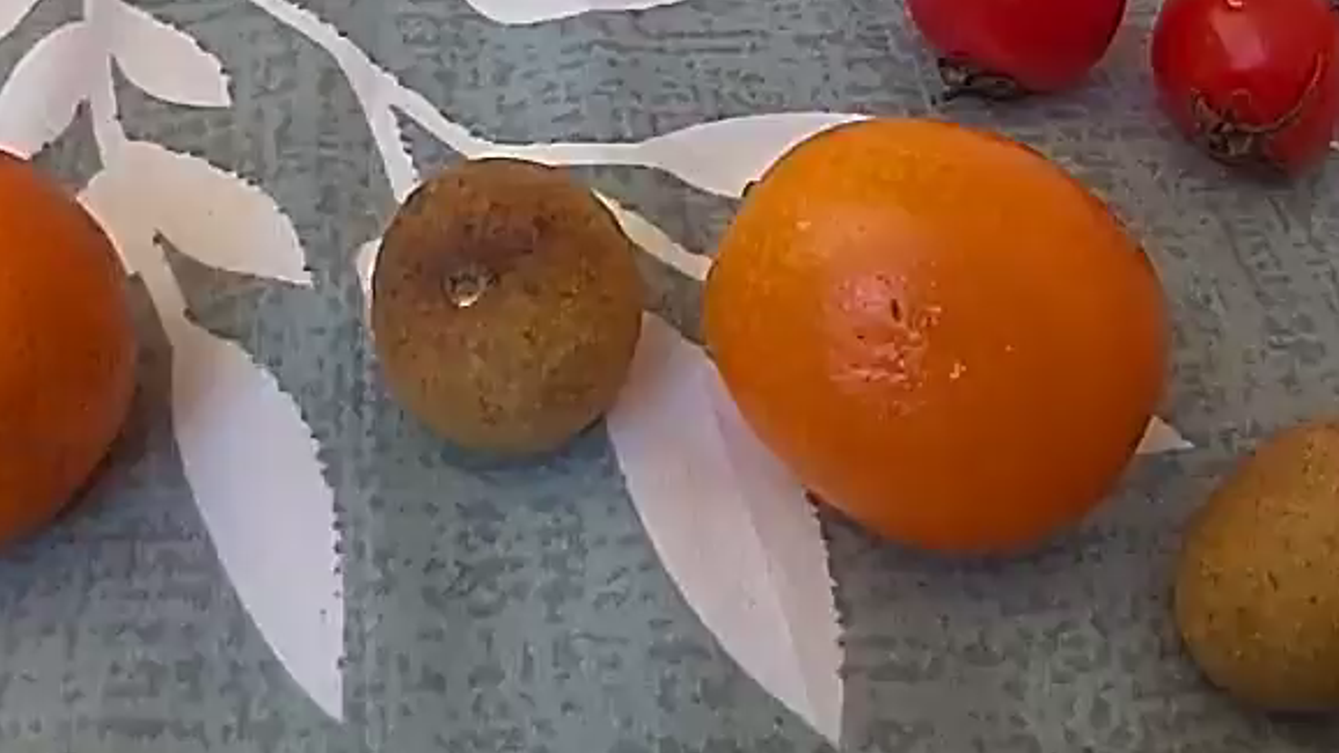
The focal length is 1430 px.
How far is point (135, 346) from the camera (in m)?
0.13
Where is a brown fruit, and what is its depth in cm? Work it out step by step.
Position in the image: (501, 297)
Edge pixels: (507, 161), (507, 455)
Span in pixels = 455 - 161 = 294 px
True span ≈ 2.6 cm
Depth = focal length · true span / span in pixels = 1430 · 2.6 / 294 = 12.6 cm
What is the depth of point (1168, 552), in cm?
12.8
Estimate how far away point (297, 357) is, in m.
0.14
